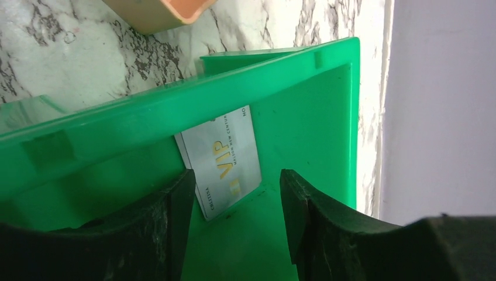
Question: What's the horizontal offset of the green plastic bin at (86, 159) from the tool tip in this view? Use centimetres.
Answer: Left 2.7 centimetres

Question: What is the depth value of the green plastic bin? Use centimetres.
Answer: ~5.1 centimetres

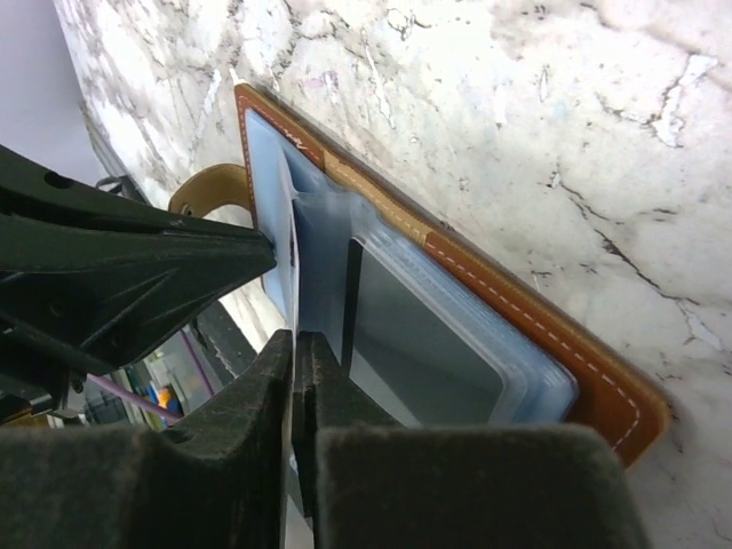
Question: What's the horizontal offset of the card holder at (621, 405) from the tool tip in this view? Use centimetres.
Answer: Right 6.0 centimetres

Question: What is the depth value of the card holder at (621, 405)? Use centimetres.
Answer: ~8.8 centimetres

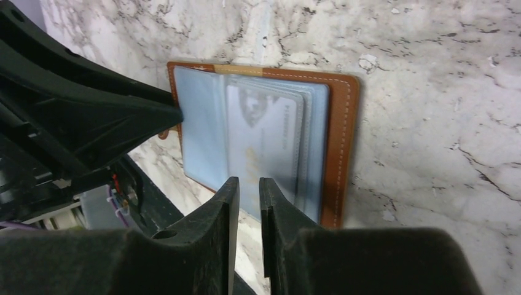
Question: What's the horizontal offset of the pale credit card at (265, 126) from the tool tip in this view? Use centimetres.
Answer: Right 0.9 centimetres

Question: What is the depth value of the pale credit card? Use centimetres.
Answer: ~15.8 centimetres

